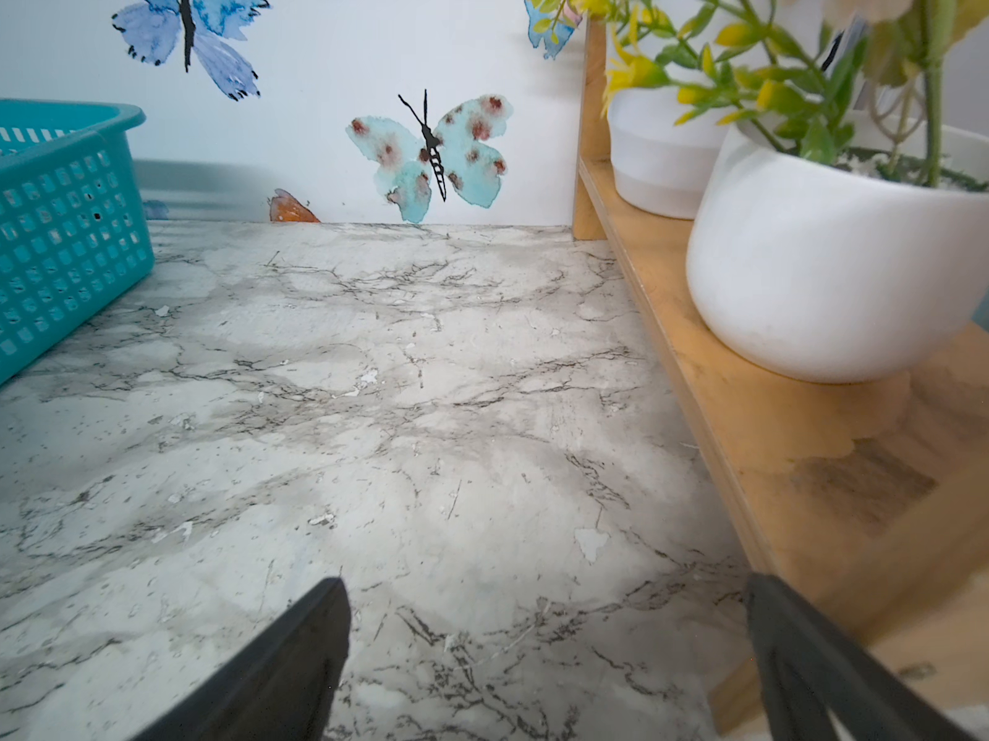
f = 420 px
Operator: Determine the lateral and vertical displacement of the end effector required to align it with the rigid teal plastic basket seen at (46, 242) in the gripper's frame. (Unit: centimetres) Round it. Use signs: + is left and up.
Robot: 31, 4
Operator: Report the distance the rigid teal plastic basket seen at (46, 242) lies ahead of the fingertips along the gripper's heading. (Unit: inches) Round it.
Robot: 8
